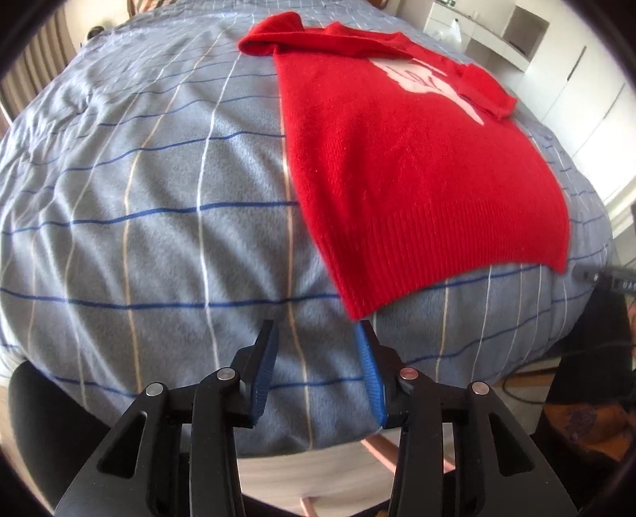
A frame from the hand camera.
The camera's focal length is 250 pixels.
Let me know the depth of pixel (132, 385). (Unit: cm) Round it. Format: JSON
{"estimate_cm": 9}
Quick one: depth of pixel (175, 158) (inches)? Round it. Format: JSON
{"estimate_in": 5}
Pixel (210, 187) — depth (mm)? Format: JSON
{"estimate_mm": 119}
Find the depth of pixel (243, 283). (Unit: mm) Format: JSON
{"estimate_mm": 118}
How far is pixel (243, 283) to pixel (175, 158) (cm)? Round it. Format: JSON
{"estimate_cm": 9}
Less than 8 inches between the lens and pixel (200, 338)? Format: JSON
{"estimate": true}
